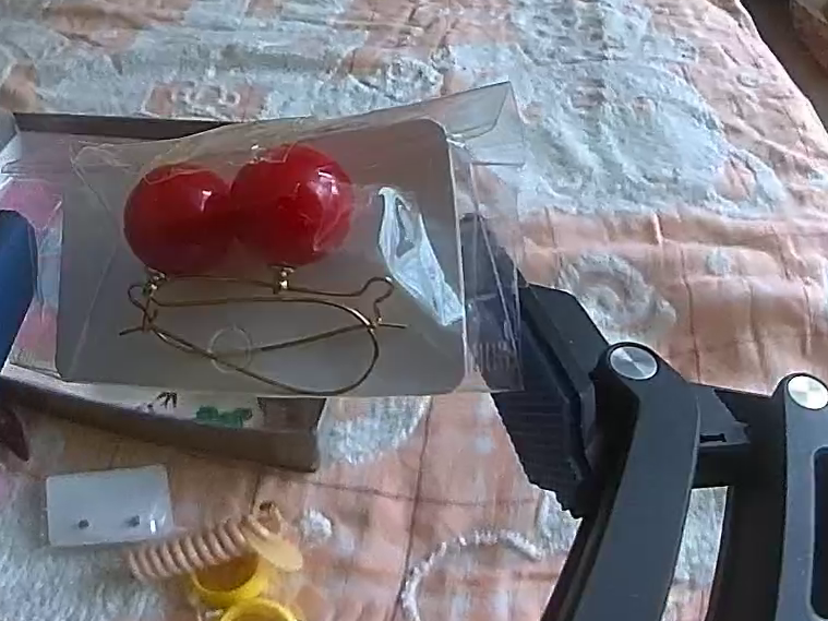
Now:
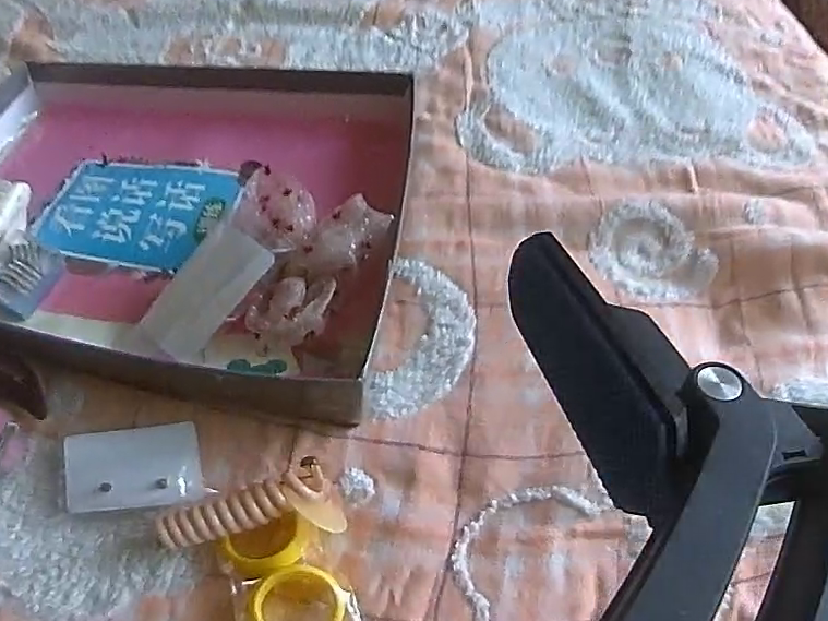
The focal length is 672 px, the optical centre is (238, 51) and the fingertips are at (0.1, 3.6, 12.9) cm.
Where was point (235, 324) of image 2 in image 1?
[204, 376]
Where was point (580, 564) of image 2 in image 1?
[524, 604]
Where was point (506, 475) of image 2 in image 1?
[456, 519]
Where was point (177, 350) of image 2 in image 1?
[150, 399]
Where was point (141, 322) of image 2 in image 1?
[118, 372]
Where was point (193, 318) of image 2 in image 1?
[166, 369]
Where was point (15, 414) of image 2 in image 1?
[1, 455]
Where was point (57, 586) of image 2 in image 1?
[39, 612]
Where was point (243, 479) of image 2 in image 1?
[210, 519]
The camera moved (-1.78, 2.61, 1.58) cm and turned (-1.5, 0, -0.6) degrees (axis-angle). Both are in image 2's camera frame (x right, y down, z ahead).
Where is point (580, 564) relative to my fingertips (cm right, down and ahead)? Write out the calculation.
Match in image 1: (524, 604)
Lens distortion: too large to triangulate
Depth by eye ≈ 18.5 cm
Right of the camera ≈ 13.9 cm
Down from the camera ≈ 20.9 cm
From the fingertips = (right, down, depth) - fingertips = (13.9, 20.9, 18.5) - (0.1, 3.6, 12.9) = (13.8, 17.3, 5.6) cm
Between the fingers? no
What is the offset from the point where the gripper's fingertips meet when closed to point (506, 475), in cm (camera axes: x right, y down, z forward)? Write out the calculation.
Match in image 1: (456, 519)
Lens distortion: too large to triangulate
Depth by eye ≈ 22.8 cm
Right of the camera ≈ 11.5 cm
Down from the camera ≈ 18.1 cm
From the fingertips = (right, down, depth) - fingertips = (11.5, 18.1, 22.8) - (0.1, 3.6, 12.9) = (11.4, 14.5, 9.9) cm
Between the fingers? no
